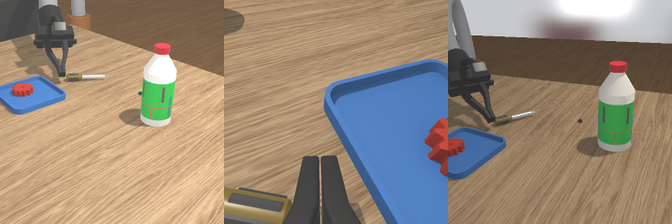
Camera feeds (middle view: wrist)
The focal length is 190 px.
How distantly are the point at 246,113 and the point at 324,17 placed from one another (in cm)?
18.0

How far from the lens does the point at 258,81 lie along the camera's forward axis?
168mm

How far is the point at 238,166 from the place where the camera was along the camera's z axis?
11.8 cm

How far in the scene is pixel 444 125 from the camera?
0.451 feet

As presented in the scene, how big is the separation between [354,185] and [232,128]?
0.093 metres

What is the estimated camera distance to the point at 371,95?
0.557ft

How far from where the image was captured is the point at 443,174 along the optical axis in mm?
130

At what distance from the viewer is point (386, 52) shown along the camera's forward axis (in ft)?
0.725

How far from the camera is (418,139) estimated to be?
14.6cm

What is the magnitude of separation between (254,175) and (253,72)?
0.100m

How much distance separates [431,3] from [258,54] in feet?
0.972

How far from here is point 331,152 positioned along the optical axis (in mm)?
133

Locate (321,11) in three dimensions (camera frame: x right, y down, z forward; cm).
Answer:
(-2.0, -14.1, 27.1)

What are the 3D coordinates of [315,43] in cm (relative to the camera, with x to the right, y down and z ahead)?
(-2.3, -7.8, 21.7)

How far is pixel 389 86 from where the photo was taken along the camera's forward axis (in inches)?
7.07

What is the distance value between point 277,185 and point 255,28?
0.627 feet

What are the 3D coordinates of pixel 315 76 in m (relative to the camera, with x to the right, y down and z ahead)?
(-0.019, -0.033, 0.181)

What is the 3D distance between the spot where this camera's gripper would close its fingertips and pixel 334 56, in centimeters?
14.0

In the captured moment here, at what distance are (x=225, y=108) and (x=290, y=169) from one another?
0.240ft
